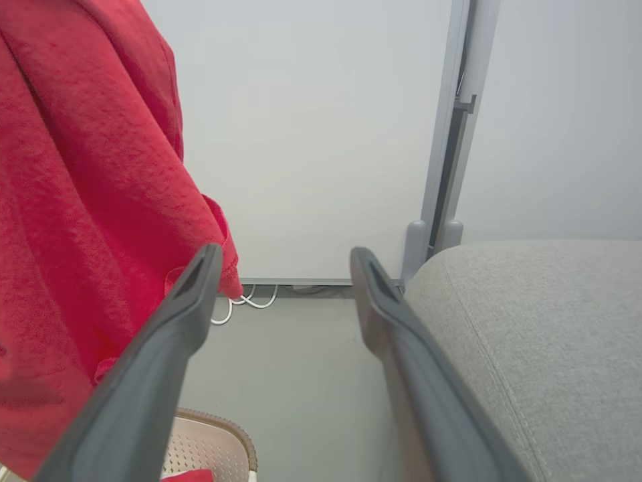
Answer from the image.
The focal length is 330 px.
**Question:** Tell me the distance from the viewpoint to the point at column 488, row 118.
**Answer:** The point at column 488, row 118 sits about 25 inches away.

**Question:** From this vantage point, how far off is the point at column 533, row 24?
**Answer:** It's 22 inches away.

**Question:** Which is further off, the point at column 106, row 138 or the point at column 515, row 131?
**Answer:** Farther: the point at column 515, row 131

